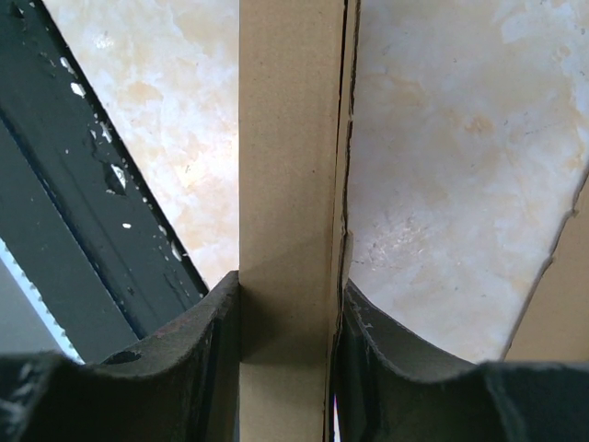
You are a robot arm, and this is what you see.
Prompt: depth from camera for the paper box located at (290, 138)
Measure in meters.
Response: 0.113

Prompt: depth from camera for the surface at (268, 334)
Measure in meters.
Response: 0.126

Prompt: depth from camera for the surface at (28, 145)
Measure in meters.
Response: 0.276

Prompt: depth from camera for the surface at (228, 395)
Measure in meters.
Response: 0.093

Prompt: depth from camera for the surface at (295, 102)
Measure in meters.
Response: 0.110

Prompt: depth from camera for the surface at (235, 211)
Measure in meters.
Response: 0.271

